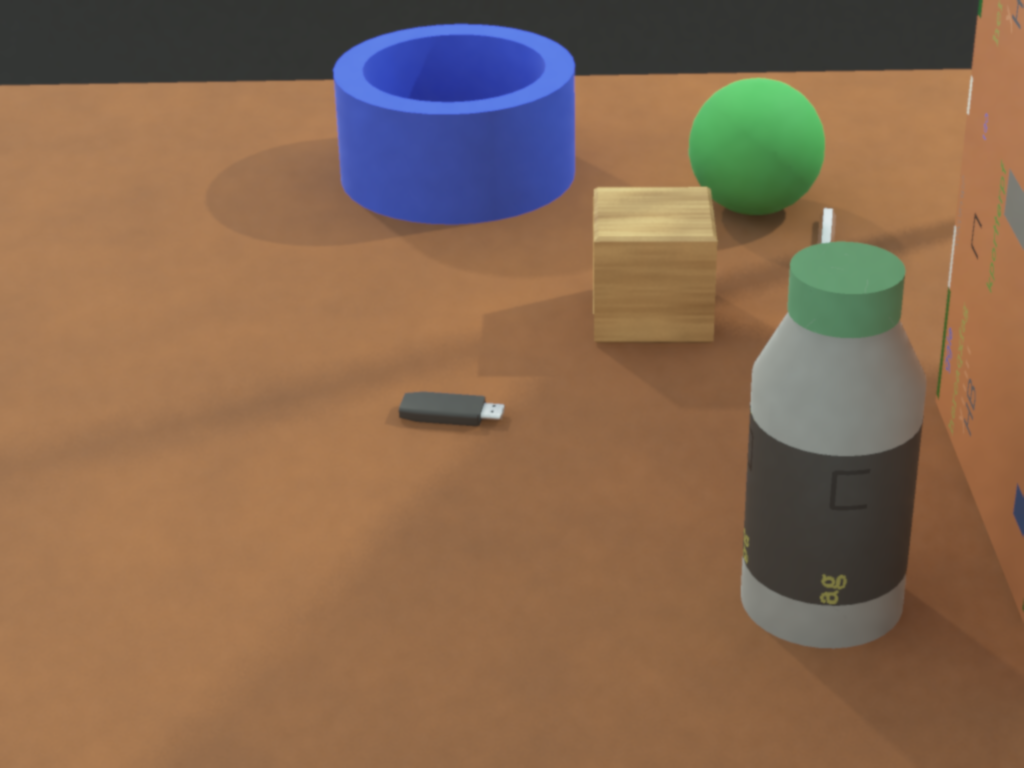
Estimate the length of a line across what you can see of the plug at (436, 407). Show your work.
Physical size ≈ 3.5 cm
Endpoints: (400, 405), (503, 412)
Size in pixels = sqrt((503 - 400)^2 + (412 - 405)^2) = 103 px
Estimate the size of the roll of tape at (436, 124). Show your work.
Physical size ≈ 9.7 cm
Endpoints: (337, 124), (574, 124)
Size in pixels = 574 - 337 = 237 px
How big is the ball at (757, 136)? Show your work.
Physical size ≈ 5.3 cm
Endpoints: (757, 78), (757, 214)
Size in pixels = 214 - 78 = 136 px
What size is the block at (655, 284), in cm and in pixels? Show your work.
Physical size ≈ 5.8 cm
Endpoints: (655, 187), (655, 342)
Size in pixels = 342 - 187 = 155 px
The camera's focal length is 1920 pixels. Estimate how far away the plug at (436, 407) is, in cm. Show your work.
Distance = focal length * physical size / size in pixels = 1920 * 3.5 / 103 = 65.2 cm
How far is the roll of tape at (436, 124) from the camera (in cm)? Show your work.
Distance = focal length * physical size / size in pixels = 1920 * 9.7 / 237 = 78.6 cm
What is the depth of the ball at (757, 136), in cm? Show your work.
Distance = focal length * physical size / size in pixels = 1920 * 5.3 / 136 = 74.8 cm
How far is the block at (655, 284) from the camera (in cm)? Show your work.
Distance = focal length * physical size / size in pixels = 1920 * 5.8 / 155 = 71.8 cm
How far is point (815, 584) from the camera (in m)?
0.530
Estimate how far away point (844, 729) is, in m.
0.511
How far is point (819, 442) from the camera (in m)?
0.507
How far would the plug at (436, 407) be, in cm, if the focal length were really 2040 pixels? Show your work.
Distance = focal length * physical size / size in pixels = 2040 * 3.5 / 103 = 69.3 cm
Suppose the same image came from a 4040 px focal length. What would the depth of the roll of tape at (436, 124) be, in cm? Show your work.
Distance = focal length * physical size / size in pixels = 4040 * 9.7 / 237 = 165.4 cm
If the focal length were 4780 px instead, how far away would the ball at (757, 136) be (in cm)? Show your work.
Distance = focal length * physical size / size in pixels = 4780 * 5.3 / 136 = 186.3 cm
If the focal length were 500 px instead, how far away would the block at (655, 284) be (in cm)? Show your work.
Distance = focal length * physical size / size in pixels = 500 * 5.8 / 155 = 18.7 cm
